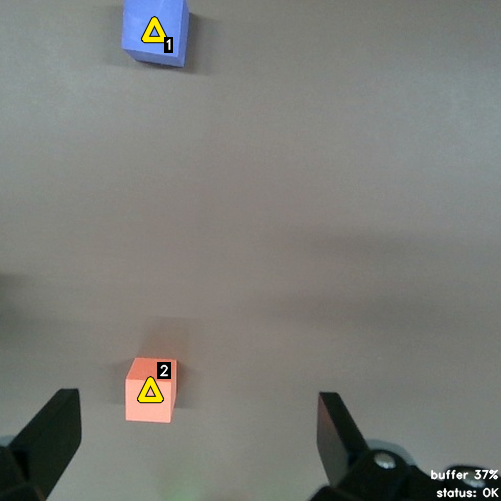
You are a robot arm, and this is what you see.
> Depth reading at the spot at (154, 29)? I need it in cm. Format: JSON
{"result_cm": 41.3}
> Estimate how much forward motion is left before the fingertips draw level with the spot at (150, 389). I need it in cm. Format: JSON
{"result_cm": 35.1}
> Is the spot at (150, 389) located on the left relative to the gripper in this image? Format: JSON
{"result": true}
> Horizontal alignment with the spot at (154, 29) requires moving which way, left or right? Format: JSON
{"result": "left"}
